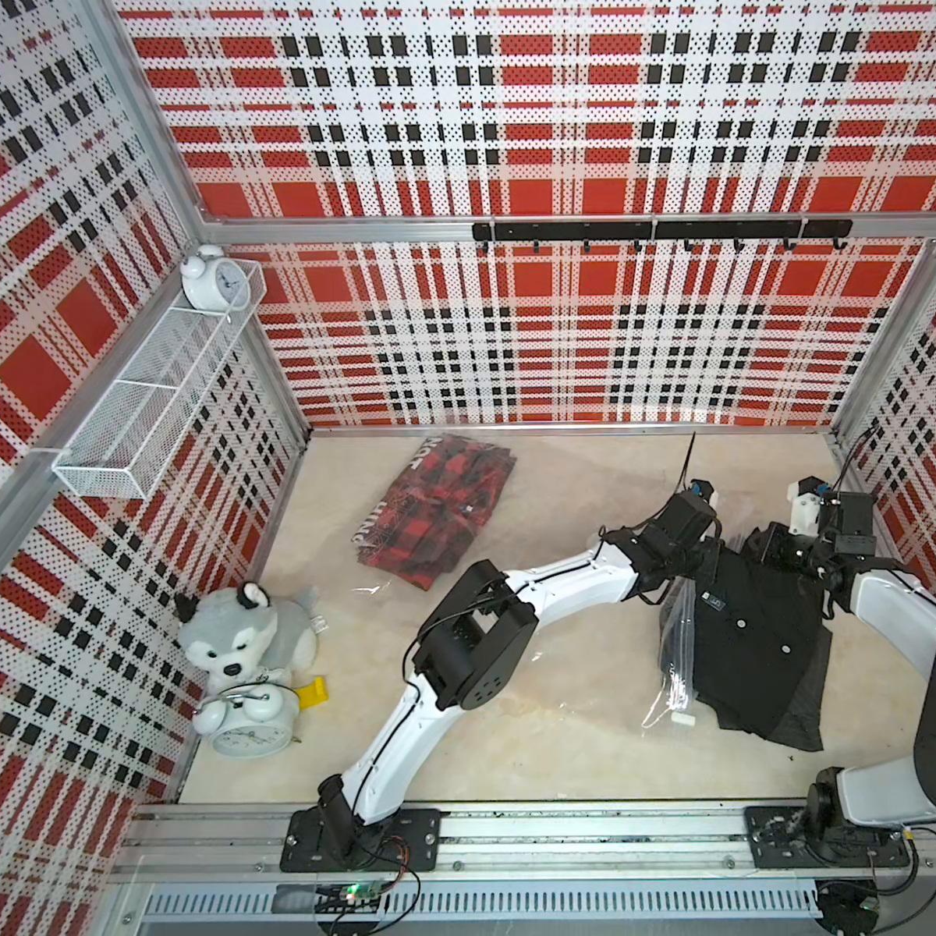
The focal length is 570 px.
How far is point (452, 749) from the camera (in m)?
0.826
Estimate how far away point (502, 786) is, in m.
0.796
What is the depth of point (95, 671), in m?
0.710
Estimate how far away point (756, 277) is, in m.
1.015
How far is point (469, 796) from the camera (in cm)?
78.4
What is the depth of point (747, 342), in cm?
113.1
